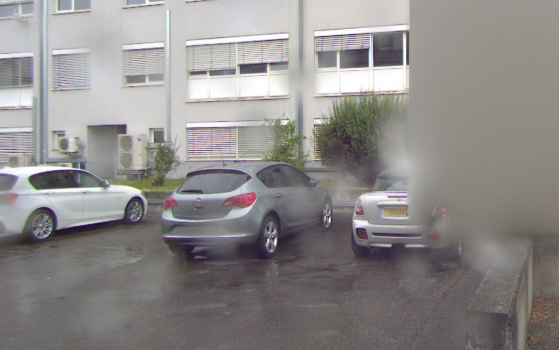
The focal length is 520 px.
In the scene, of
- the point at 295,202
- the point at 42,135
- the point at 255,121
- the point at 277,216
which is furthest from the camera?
the point at 42,135

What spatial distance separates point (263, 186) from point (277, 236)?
1.96 meters

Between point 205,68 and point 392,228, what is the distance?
14418mm

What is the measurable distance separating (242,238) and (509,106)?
11864 millimetres

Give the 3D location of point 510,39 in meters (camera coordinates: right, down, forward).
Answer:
(7.67, -4.30, 16.36)

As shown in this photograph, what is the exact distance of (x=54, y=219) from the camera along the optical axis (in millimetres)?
11482

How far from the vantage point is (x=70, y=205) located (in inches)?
467

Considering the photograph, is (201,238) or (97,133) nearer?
(201,238)

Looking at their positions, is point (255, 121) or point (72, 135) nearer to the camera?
point (255, 121)

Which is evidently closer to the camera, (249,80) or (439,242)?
(439,242)

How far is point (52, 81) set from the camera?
921 inches

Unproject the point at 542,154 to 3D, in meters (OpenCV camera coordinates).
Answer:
(5.48, -0.39, 10.31)

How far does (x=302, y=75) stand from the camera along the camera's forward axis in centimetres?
1899

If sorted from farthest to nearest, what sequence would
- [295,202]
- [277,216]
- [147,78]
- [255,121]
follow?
[147,78]
[255,121]
[295,202]
[277,216]

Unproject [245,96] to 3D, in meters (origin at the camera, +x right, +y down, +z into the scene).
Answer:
(-1.20, -2.81, 19.86)

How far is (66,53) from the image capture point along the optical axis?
23.0 meters

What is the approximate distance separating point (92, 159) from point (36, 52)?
4.93 meters

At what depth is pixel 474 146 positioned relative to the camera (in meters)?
16.8

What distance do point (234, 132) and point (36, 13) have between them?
10.2 metres

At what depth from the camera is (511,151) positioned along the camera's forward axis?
1634 centimetres

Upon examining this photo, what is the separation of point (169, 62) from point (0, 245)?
1195cm

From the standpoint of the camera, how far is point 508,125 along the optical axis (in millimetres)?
16389

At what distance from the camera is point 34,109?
23627mm
